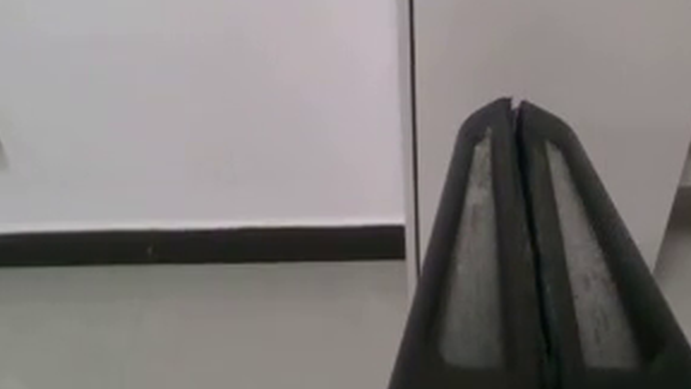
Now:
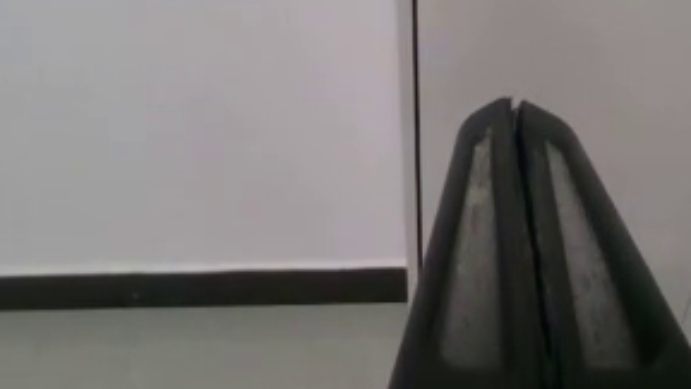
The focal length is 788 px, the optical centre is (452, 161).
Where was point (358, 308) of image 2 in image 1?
[362, 266]
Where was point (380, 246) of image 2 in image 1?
[380, 203]
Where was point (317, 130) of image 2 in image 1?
[322, 89]
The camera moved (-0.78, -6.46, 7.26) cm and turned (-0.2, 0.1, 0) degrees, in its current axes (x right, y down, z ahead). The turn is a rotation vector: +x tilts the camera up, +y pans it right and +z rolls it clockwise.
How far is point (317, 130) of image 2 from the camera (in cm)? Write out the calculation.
In image 1: (322, 89)
Lens distortion: small
Without the rotation = (322, 89) rotated by (0.2, -0.1, 0) degrees = (321, 86)
Shift in y = 86 - 130 = -44 px
Pixels from centre = 86 - 161 = -75 px
Depth = (focal length * move down - pixels from centre * move ahead) / shift = (788 * (-6.46) - (-75) * 7.26) / (-44) = (-5090.48 - (-544.5)) / (-44) = -4545.98 / (-44) = 103.3 cm
